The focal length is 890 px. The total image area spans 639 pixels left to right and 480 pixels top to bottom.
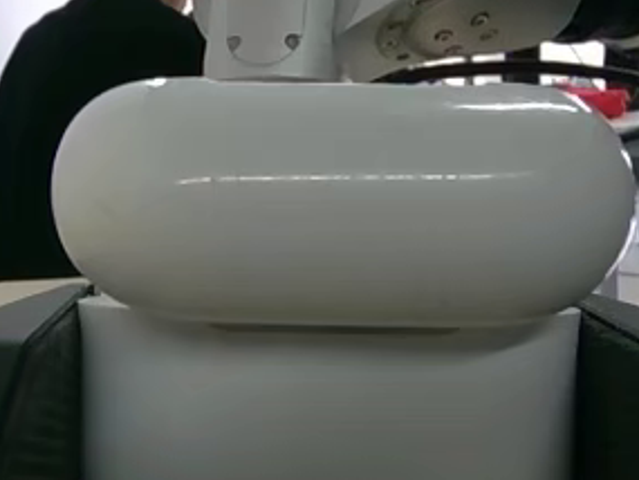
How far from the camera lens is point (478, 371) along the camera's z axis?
0.085 m

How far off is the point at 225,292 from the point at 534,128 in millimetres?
32

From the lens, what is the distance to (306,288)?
3.18 inches

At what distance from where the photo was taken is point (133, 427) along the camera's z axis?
86 millimetres

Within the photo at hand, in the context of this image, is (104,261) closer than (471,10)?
Yes

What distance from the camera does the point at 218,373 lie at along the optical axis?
8.5 cm

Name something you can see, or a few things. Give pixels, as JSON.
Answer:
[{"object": "person", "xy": [97, 57]}]

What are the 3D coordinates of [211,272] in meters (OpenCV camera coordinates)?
(-0.010, 0.003, 0.080)

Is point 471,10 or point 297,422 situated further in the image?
point 471,10

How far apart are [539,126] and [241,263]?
30 mm

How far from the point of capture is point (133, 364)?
8.7 centimetres

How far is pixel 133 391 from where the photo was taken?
0.086 m

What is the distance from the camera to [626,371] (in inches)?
3.25

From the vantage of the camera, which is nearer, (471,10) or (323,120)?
(323,120)

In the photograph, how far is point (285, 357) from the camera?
0.086 meters

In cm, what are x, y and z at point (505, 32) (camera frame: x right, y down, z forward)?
(6.4, -7.2, 31.5)

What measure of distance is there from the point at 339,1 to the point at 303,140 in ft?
0.702

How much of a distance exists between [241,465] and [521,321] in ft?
0.099
